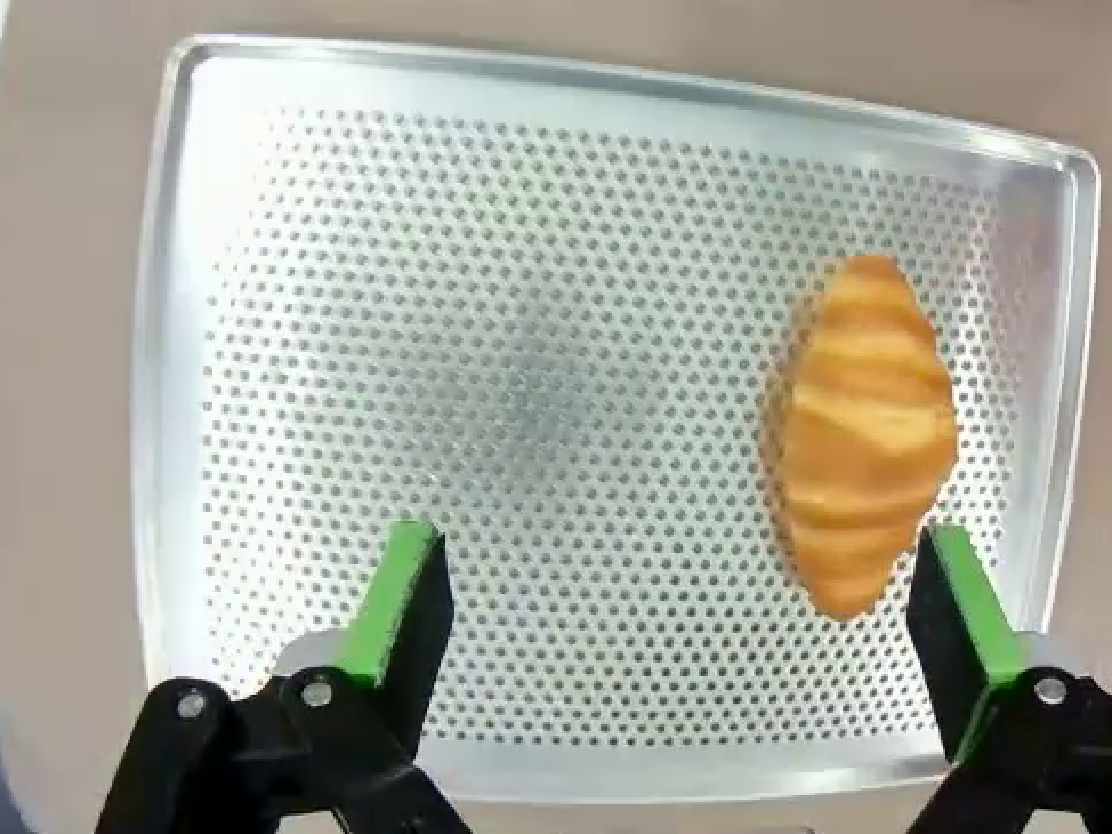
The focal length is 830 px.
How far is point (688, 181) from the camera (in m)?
0.325
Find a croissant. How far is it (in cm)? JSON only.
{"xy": [861, 430], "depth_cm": 29.0}
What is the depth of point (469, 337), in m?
0.311
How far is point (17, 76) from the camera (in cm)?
27.2
